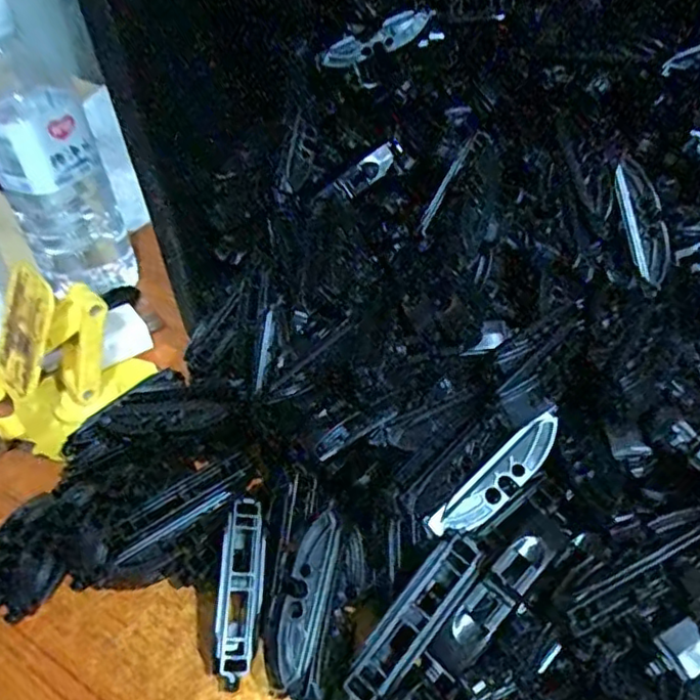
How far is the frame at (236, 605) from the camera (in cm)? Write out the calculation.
Edge pixels: (250, 497), (230, 691)
Actual span ≈ 8.8 cm
Apparent span = √((250 − 230)² + (691 − 497)²) = 195 px
Focal length ≈ 640 px
Depth = focal length × actual span / apparent span = 640 × 8.8 / 195 = 28.9 cm
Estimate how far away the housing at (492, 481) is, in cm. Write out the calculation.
Edge pixels: (435, 536), (558, 417)
Actual span ≈ 7.7 cm
Apparent span = √((558 − 435)² + (536 − 417)²) = 171 px
Depth = focal length × actual span / apparent span = 640 × 7.7 / 171 = 28.8 cm
